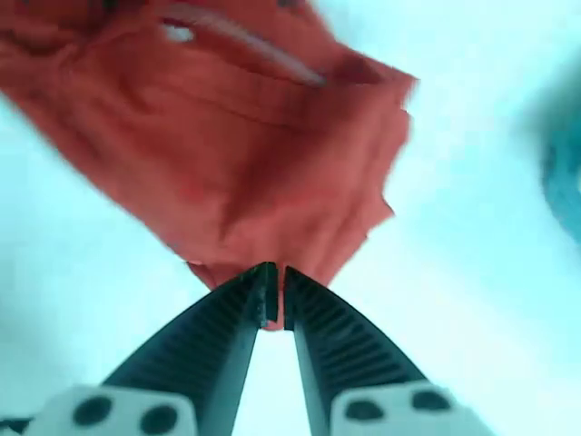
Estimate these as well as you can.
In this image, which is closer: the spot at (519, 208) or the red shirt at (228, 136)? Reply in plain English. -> The red shirt at (228, 136) is in front.
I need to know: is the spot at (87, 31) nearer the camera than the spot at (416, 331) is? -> Yes.
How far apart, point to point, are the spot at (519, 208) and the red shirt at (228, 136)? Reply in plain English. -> I get 5.9 in.
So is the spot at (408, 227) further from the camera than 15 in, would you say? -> No.
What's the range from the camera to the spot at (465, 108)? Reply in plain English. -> The camera is 7.5 in from the spot at (465, 108).
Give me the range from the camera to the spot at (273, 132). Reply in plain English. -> Approximately 6.5 in.
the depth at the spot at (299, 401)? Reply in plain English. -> I'd say 8.7 in.
